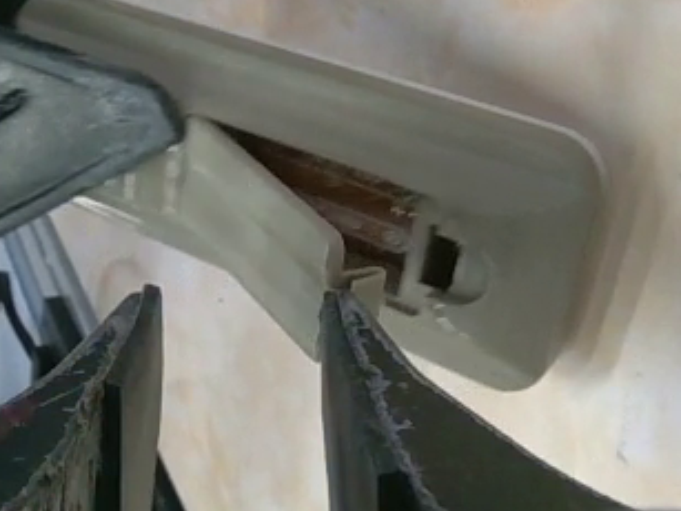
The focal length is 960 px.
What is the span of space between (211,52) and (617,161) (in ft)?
0.259

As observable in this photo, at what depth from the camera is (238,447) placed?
32.9cm

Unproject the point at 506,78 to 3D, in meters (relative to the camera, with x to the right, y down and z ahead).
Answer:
(0.032, -0.035, 0.190)

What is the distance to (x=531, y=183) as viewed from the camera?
0.164 m

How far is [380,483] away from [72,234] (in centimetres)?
45.5

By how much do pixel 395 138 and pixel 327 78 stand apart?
0.018 meters

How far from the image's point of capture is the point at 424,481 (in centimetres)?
8.2

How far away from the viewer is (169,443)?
15.41 inches

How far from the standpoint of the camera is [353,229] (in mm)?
177

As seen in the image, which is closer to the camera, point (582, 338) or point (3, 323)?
point (582, 338)

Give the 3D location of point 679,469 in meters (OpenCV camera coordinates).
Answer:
(0.055, 0.034, 0.163)

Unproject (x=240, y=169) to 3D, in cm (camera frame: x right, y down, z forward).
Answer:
(-1.9, -1.6, 17.6)

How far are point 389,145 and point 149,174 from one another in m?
0.054

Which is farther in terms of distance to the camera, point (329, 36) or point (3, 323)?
point (3, 323)

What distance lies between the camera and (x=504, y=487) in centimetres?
8.0

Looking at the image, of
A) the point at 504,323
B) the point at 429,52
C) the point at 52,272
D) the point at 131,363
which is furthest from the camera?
the point at 52,272

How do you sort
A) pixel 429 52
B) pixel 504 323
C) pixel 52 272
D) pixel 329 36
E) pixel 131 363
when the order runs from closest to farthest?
pixel 131 363
pixel 504 323
pixel 429 52
pixel 329 36
pixel 52 272

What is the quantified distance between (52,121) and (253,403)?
0.479 ft

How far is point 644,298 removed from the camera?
165mm

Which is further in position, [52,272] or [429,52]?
[52,272]

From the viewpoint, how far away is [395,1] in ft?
0.726

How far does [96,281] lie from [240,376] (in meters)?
0.179

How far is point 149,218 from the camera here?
0.201 meters
